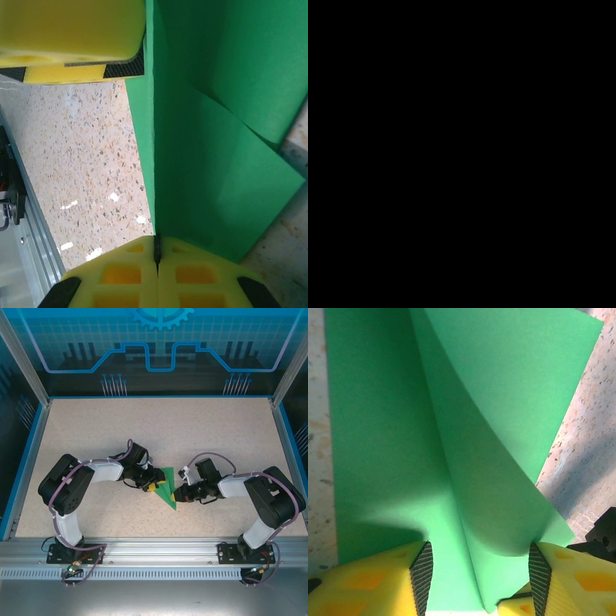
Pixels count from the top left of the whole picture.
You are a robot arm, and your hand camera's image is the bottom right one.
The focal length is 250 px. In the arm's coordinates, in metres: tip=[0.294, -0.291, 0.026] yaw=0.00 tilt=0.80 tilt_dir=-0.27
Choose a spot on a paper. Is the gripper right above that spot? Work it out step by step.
Paper: at (374, 436)
Where the gripper would land: (455, 530)
Gap right in the image ≈ -0.019 m
Gap up in the image ≈ 0.052 m
Image right, in the arm's axes = (cos(yaw), sin(yaw)) = (cos(0.00), sin(0.00)) = (1.000, 0.000)
Image up, in the arm's axes = (-sin(yaw), cos(yaw)) = (0.000, 1.000)
Move = gap right × image right + gap up × image up = -0.019 × (1.000, 0.000) + 0.052 × (0.000, 1.000) = (-0.019, 0.052) m
Goal = tip + move = (0.294, -0.291) + (-0.019, 0.052) = (0.275, -0.239) m
Distance to move = √((-0.019)² + 0.052²) = 0.055 m
Lined up (within 0.02 m)? 0.055 ≥ 0.02, so no
